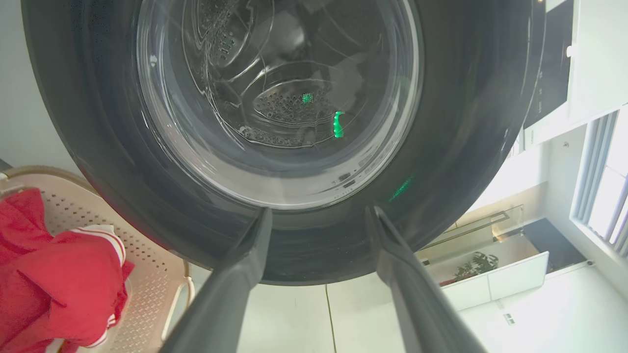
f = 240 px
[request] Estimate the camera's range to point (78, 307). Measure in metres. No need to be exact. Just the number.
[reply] 0.28
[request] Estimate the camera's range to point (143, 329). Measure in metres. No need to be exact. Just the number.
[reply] 0.37
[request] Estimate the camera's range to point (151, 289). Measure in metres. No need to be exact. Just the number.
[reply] 0.39
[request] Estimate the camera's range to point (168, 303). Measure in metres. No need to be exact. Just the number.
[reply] 0.39
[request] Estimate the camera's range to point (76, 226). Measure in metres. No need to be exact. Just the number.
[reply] 0.33
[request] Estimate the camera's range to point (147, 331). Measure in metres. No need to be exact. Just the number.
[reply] 0.37
